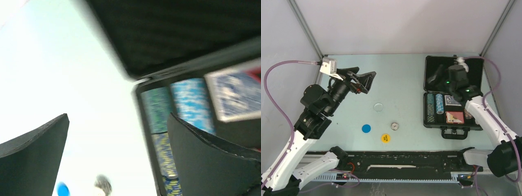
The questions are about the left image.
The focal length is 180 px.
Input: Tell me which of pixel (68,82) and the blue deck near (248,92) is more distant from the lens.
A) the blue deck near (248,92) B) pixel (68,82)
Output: B)
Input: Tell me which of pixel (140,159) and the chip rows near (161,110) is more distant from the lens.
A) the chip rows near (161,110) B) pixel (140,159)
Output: B)
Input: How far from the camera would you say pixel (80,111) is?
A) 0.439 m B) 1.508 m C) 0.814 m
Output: A)
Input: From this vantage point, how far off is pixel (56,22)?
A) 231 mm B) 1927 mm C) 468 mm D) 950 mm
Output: C)
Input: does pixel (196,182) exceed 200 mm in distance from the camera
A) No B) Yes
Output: A)
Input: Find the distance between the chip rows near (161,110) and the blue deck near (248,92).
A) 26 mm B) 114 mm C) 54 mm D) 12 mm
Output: B)
